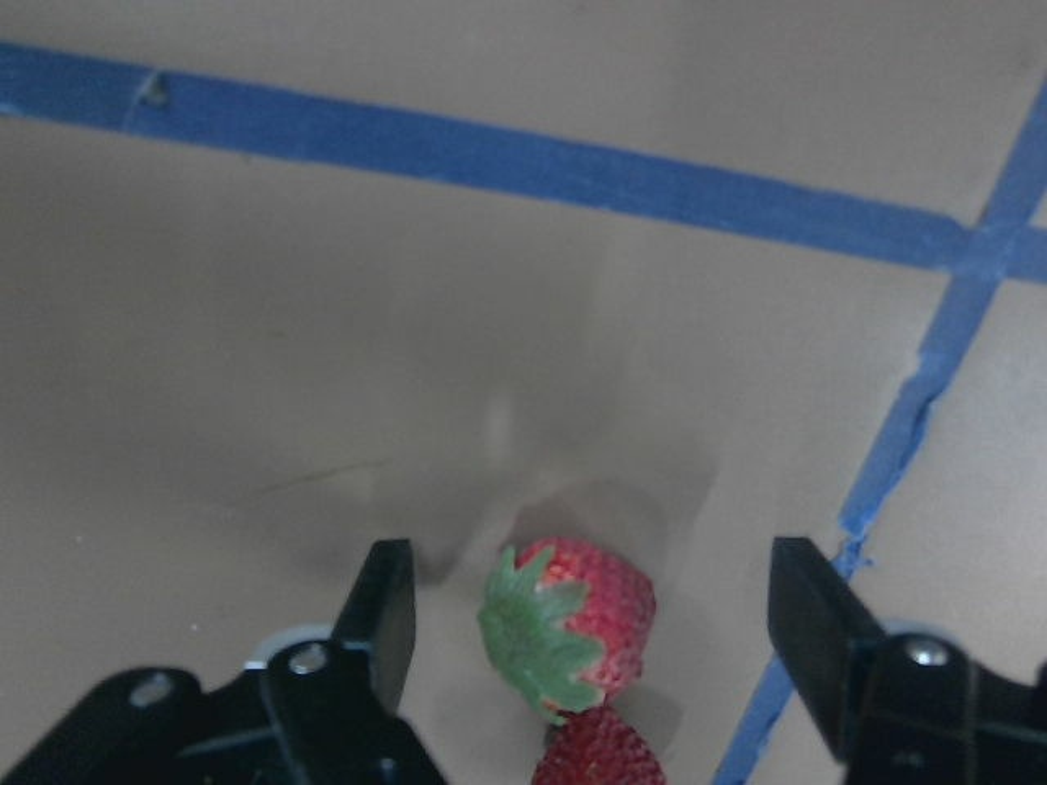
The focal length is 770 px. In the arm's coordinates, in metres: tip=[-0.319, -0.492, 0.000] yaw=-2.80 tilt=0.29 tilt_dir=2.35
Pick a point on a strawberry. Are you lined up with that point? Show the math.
Strawberry: at (568, 609)
Where the gripper would land: (591, 575)
Error right in the picture ≈ -0.009 m
Error up in the picture ≈ 0.014 m, after correcting for the viewing angle (in raw pixels, the point is below the landing spot)
Picture right, in the arm's axes = (cos(yaw), sin(yaw)) = (cos(-2.80), sin(-2.80)) = (-0.942, -0.335)
Picture up, in the arm's axes = (-sin(yaw), cos(yaw)) = (0.335, -0.942)
Move = error right × picture right + error up × picture up = -0.009 × (-0.942, -0.335) + 0.014 × (0.335, -0.942) = (0.013, -0.010) m
New position = tip + move = (-0.319, -0.492) + (0.013, -0.010) = (-0.306, -0.502) m
Length of the move = √(0.013² + (-0.010)²) = 0.016 m
Lined up (within 0.02 m)? 0.016 < 0.02, so yes
